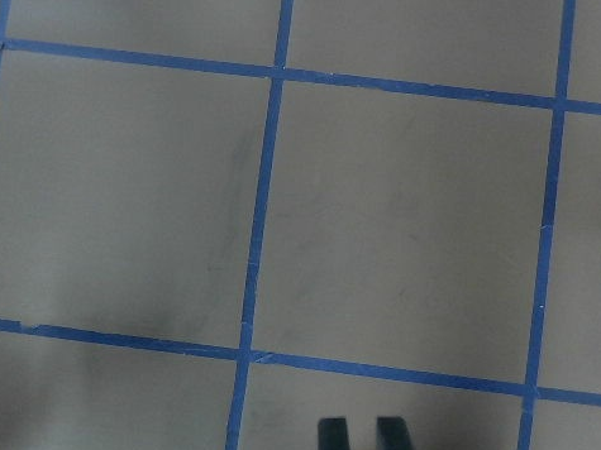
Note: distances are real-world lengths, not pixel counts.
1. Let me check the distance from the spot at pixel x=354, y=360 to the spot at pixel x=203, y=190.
7.4 inches
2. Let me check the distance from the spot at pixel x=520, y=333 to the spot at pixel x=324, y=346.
6.3 inches
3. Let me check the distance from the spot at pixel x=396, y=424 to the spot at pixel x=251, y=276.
13.5 inches
